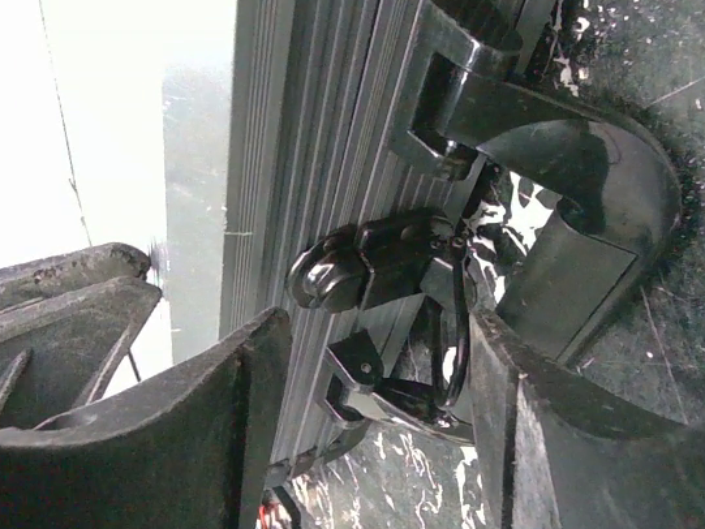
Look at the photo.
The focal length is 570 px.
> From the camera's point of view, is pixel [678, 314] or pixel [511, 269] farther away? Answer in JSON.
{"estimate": "pixel [511, 269]"}
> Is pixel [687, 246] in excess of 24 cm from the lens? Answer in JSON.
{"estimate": false}
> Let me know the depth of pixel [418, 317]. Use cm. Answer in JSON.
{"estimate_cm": 23.4}
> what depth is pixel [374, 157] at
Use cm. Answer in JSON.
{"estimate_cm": 13.8}
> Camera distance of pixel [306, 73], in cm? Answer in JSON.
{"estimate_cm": 11.2}
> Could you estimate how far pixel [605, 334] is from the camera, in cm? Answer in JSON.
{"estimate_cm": 15.4}
